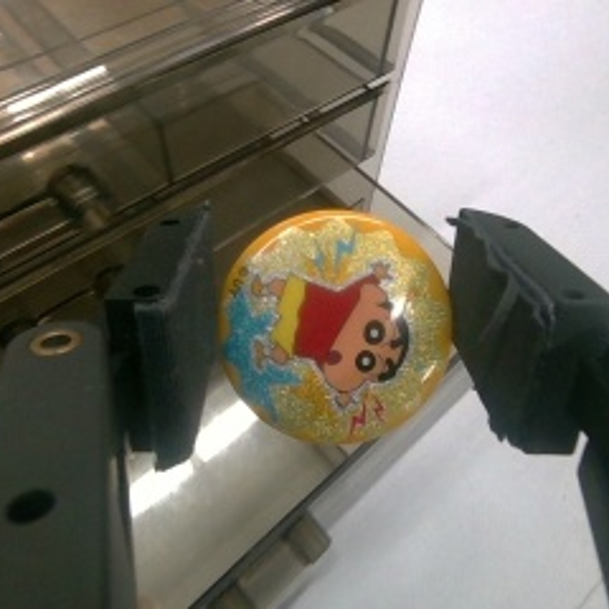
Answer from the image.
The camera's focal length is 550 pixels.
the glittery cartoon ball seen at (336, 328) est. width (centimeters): 4.5
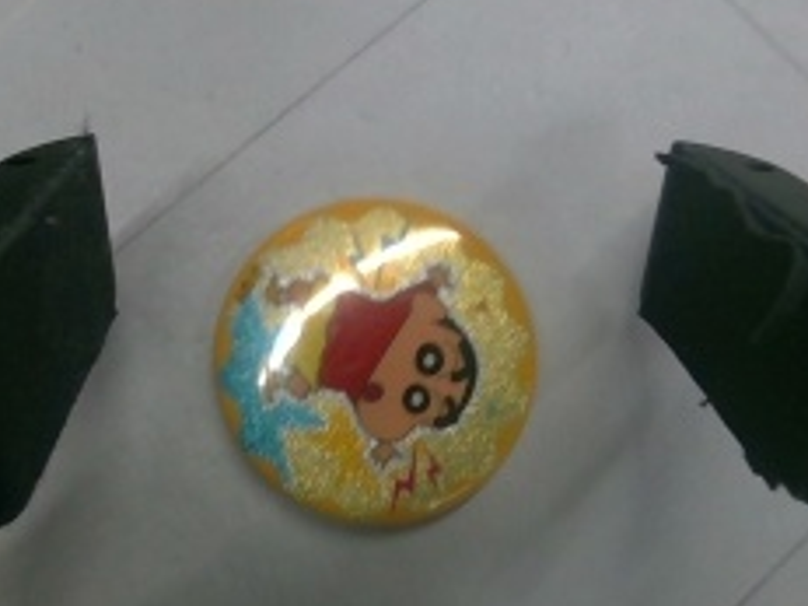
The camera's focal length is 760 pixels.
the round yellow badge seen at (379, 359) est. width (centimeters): 4.3
